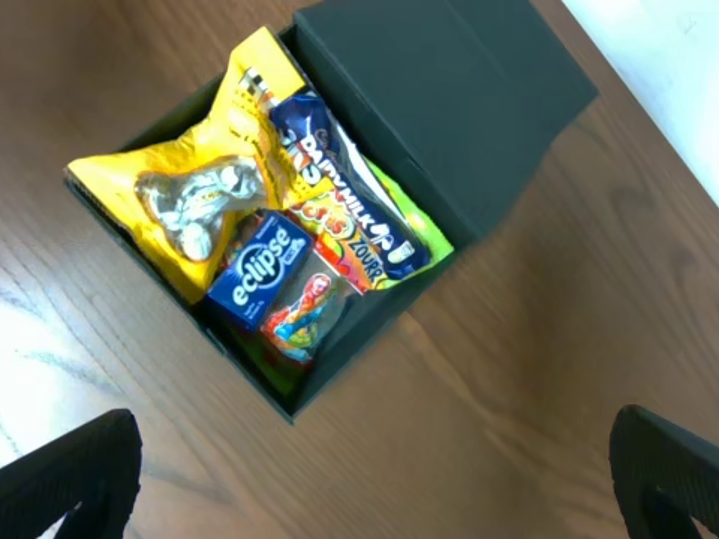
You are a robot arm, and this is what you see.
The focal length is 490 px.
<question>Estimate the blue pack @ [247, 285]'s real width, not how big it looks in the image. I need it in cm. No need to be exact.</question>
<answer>4 cm</answer>
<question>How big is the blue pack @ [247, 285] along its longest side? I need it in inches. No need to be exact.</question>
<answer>3 in</answer>
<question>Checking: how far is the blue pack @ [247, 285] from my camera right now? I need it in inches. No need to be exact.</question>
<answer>13 in</answer>
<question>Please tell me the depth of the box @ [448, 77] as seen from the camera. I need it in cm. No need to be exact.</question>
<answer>39 cm</answer>
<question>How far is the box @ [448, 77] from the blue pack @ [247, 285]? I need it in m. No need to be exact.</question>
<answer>0.23 m</answer>
